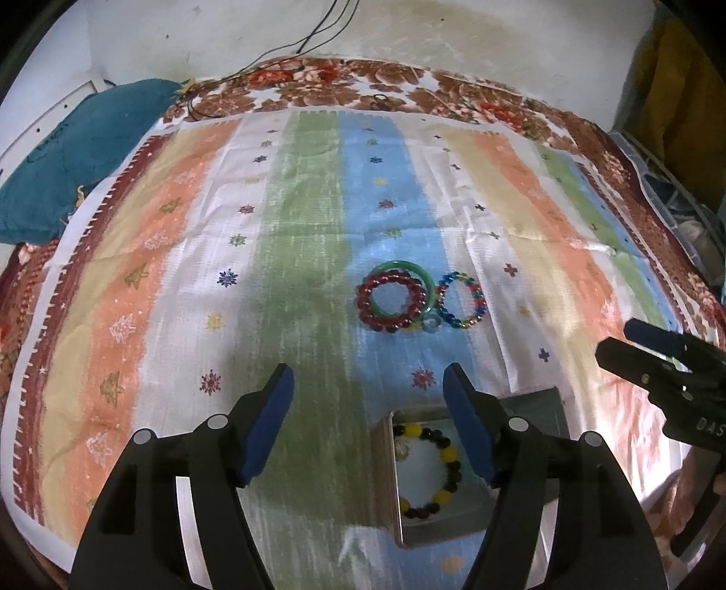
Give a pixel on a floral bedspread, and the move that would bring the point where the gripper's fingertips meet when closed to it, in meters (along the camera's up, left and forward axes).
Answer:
(318,86), offset (0.615, 0.135, 0.459)

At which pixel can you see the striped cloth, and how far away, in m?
(191, 254), 0.279 m

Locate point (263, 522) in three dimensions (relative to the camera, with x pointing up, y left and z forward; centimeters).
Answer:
(-16.7, 7.8, 14.9)

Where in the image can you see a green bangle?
(415,268)

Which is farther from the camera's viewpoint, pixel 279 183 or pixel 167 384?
pixel 279 183

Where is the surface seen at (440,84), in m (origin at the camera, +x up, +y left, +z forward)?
(0.638, -0.215, 0.625)

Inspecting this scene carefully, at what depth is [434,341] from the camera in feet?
0.858

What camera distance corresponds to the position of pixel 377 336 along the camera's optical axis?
259mm

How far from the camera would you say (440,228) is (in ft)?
1.118

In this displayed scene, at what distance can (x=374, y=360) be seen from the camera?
0.246 m

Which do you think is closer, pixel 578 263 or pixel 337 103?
pixel 578 263

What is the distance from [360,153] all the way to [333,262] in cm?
24.3

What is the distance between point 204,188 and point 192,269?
0.535ft

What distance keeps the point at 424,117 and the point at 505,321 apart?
543mm

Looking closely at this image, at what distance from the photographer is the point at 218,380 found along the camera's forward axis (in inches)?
8.24

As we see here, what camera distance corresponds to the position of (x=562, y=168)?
55.3cm

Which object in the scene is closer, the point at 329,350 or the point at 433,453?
the point at 433,453

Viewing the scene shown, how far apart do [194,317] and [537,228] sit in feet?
1.579

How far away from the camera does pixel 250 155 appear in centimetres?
39.6

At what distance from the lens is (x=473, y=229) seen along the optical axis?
1.138ft
